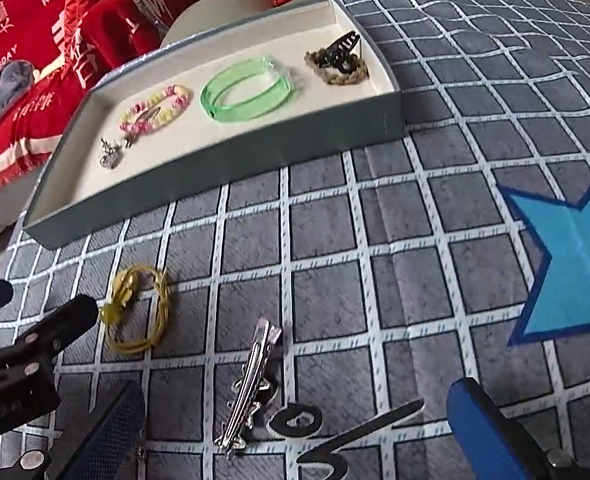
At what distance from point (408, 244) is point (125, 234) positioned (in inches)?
7.30

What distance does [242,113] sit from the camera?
0.26 meters

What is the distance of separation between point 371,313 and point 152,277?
13.1cm

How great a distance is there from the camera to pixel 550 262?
0.14m

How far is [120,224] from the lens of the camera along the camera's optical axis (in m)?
0.24

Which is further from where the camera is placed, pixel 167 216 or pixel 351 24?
pixel 351 24

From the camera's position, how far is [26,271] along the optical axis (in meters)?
0.26

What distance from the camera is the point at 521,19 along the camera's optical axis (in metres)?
0.28

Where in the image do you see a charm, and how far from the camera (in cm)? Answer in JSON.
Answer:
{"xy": [138, 311], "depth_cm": 19.4}

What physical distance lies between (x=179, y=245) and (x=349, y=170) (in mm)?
111

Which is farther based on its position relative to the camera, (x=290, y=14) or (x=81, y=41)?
(x=81, y=41)

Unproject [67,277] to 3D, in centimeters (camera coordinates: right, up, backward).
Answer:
(-17.2, -2.4, -23.2)

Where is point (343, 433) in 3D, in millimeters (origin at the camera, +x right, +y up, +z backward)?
(20, -78, -131)

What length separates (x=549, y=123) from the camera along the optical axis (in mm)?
191

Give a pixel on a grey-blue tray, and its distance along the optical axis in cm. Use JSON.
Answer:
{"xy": [215, 174], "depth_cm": 22.0}

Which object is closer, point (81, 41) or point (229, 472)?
point (229, 472)

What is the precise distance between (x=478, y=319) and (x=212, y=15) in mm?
778

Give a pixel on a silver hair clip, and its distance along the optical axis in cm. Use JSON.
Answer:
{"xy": [248, 389], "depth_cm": 14.4}

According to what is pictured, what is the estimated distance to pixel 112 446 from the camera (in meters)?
0.08

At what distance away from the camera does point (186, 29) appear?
64.9 cm
